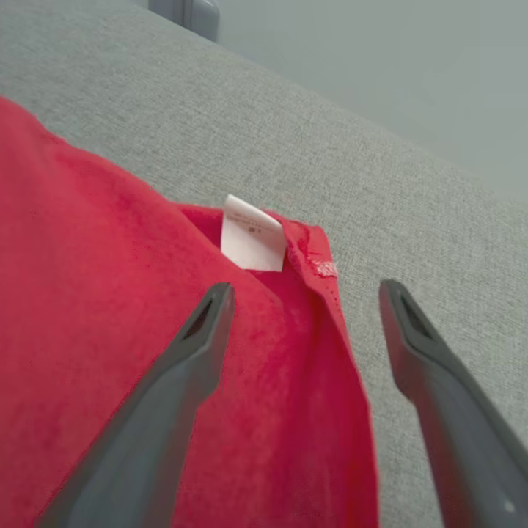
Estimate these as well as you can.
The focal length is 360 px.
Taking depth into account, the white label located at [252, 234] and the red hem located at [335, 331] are 5cm apart.
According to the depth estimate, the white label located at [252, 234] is 14cm from the camera.
